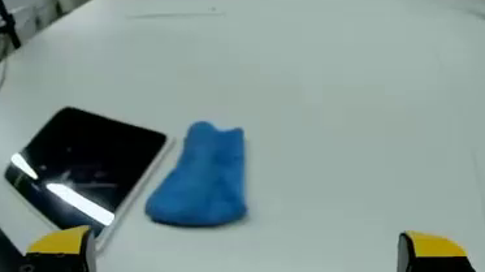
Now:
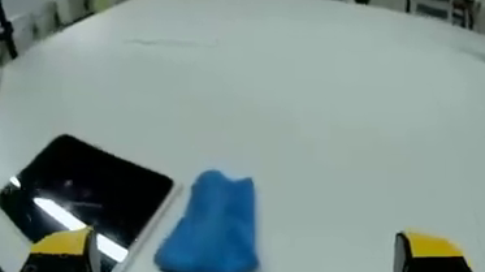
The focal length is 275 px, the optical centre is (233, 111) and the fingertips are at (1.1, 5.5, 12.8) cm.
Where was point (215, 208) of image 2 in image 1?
[205, 158]
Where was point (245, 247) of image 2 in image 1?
[233, 194]
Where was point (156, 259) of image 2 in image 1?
[147, 210]
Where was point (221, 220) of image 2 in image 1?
[210, 169]
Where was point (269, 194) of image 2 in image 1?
[260, 144]
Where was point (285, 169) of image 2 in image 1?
[277, 121]
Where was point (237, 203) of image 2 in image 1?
[226, 152]
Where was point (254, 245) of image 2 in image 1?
[242, 192]
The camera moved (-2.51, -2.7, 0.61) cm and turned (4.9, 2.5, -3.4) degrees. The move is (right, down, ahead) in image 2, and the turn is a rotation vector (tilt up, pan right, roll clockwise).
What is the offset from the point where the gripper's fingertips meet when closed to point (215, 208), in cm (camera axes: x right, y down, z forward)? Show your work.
Same point in image 1: (205, 158)
Lens distortion: too large to triangulate
Depth by eye ≈ 24.7 cm
Right of the camera ≈ -1.7 cm
Down from the camera ≈ 9.1 cm
From the fingertips = (right, down, depth) - fingertips = (-1.7, 9.1, 24.7) - (1.1, 5.5, 12.8) = (-2.8, 3.6, 11.9) cm
Between the fingers? no
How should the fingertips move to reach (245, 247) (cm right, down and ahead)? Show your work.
Same point in image 1: (233, 194)
Lens distortion: significant, but it mostly cancels in the depth
With the camera's turn undone = (233, 194) rotated by (-4.9, -2.5, 3.4) degrees = (215, 220)
Disparity in x = 215 - 245 = -30 px
Pixels from centre = 215 - 233 = -18 px
Depth = (focal length · move right - pixels from centre · move ahead) / disparity = (275 · (-2.51) - (-18) · 0.61) / (-30) = (-690.25 - (-10.98)) / (-30) = -679.27 / (-30) = 22.6 cm
Right of the camera ≈ 1.0 cm
Down from the camera ≈ 12.3 cm
From the fingertips = (right, down, depth) - fingertips = (1.0, 12.3, 22.6) - (1.1, 5.5, 12.8) = (-0.1, 6.8, 9.8) cm
Between the fingers? no
